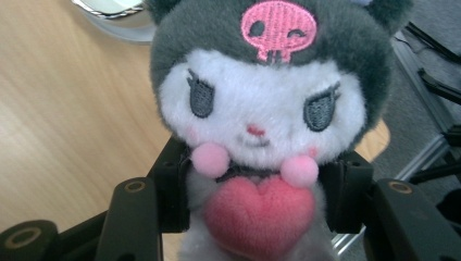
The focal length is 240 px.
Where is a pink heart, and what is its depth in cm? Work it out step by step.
Pixel: (258, 214)
Edges: (214, 195), (300, 234)
Span in pixels = √((300 − 214)² + (234 − 195)²) = 94 px
Real span ≈ 2.8 cm
Depth = focal length × real span / span in pixels = 240 × 2.8 / 94 = 7.1 cm
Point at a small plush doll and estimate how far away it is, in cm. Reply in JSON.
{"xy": [271, 70], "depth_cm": 6.3}
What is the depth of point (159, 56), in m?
0.067
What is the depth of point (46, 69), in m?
0.280
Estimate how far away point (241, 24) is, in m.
0.061
